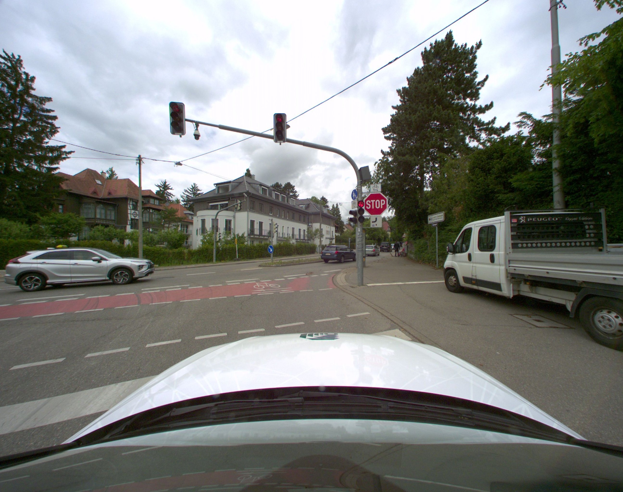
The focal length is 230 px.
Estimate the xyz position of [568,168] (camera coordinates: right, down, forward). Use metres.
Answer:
(7.21, -2.15, 6.66)

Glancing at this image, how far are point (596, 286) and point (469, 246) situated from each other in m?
2.97

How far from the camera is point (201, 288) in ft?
28.1

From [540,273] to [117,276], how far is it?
13.9 metres

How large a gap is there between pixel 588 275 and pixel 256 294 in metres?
7.14

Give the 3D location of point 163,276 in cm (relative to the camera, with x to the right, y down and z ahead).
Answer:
(-852, 174, 1300)

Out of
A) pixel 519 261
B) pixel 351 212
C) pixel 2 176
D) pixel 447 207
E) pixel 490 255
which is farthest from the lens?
pixel 2 176

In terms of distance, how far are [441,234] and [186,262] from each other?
23324 mm

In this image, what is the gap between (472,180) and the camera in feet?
32.0

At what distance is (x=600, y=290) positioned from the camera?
3375 mm

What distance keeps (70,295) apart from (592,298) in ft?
43.1

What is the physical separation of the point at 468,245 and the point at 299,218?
1804 inches

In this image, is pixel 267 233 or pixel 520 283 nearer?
pixel 520 283

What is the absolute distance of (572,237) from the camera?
16.5ft

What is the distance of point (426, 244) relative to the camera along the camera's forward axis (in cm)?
1617

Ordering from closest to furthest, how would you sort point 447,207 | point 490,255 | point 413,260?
point 490,255
point 447,207
point 413,260

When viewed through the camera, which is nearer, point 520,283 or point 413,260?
point 520,283

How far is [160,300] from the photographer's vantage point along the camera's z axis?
21.9 feet

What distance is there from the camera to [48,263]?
9.09m

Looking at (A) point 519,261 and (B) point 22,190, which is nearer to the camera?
(A) point 519,261

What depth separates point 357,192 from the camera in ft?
29.7

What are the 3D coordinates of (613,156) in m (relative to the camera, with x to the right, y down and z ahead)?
(7.00, -2.06, 5.49)

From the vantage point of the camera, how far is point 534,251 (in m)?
5.23
